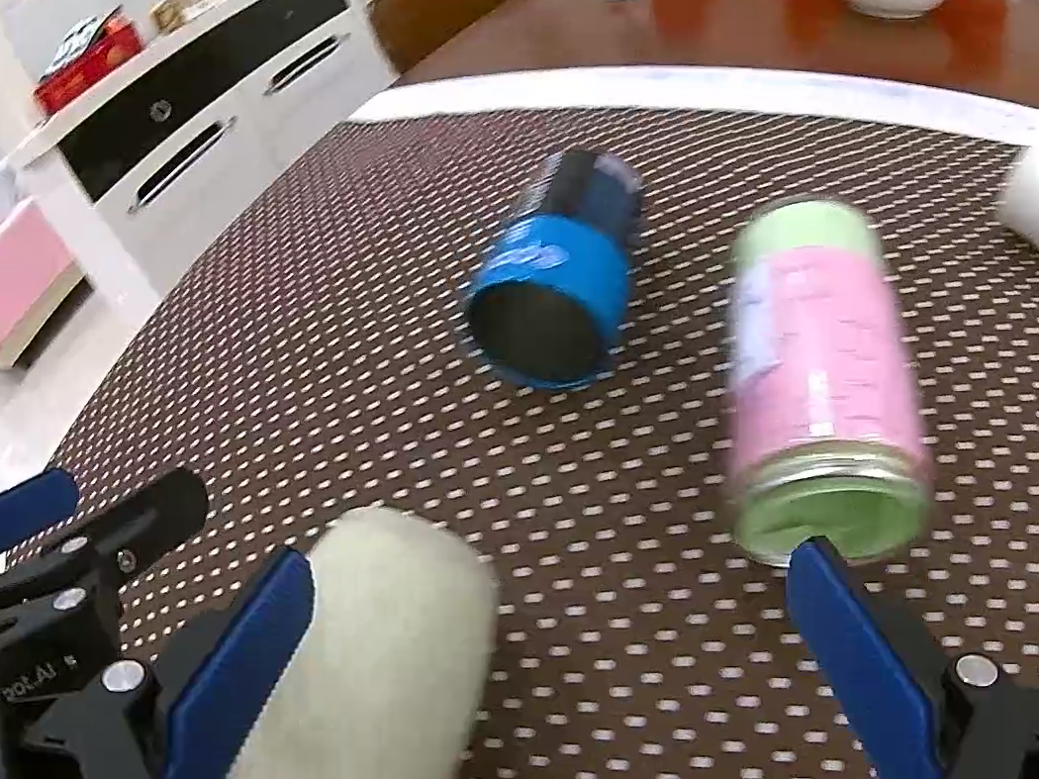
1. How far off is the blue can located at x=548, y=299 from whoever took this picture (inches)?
9.6 in.
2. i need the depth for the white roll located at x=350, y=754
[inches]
5.2 in.
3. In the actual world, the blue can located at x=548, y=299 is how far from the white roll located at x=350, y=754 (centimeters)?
18.0 cm.
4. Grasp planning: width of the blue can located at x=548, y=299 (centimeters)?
6.1 cm.
